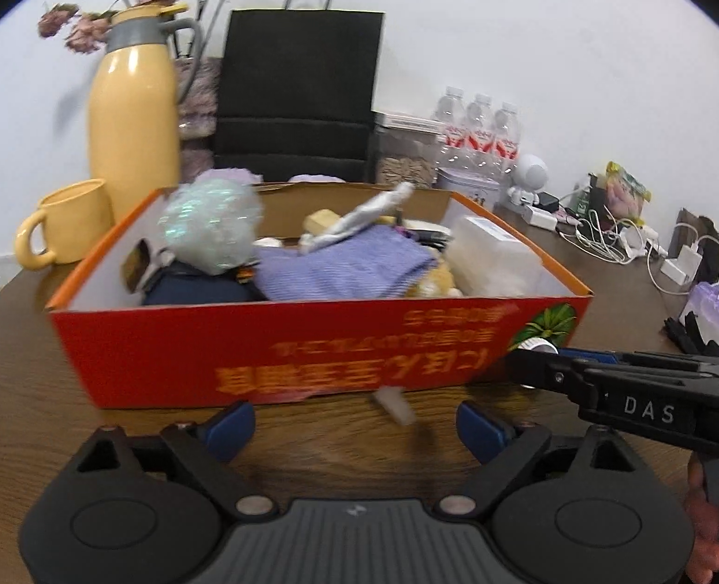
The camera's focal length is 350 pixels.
How much distance separates the camera from the box located at x=310, y=359? A rough figure will do. Measured from the camera, the box located at x=310, y=359 is 7 inches away.
Give me the depth of the yellow jug located at x=133, y=123. A rough figure will do. From the viewpoint of this photo, the yellow jug located at x=133, y=123 is 13 inches away.
Say whether the purple cloth located at x=343, y=265 sits closer to the lens than the spot at x=255, y=123 does. (Y/N) Y
The iridescent wrapped ball located at x=208, y=225 from the yellow jug located at x=133, y=123, distance? A rough figure will do. Straight-line distance, the iridescent wrapped ball located at x=208, y=225 to the yellow jug located at x=133, y=123: 11 inches.
How far does the white plastic container located at x=491, y=255 lie from the point of view of this shot? A rough figure will do. The white plastic container located at x=491, y=255 appears at a camera distance of 10 inches.
depth of the iridescent wrapped ball located at x=208, y=225
A rough figure will do. The distance between the lens and the iridescent wrapped ball located at x=208, y=225 is 8 inches.
